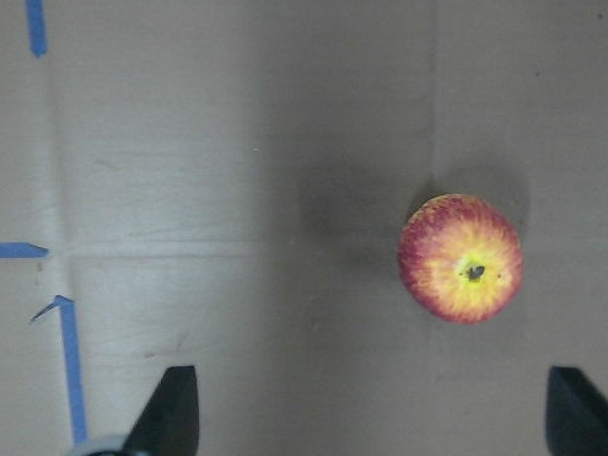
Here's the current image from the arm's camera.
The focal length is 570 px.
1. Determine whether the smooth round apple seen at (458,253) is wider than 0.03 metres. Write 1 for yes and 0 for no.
1
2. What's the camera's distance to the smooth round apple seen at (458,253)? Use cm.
30.0
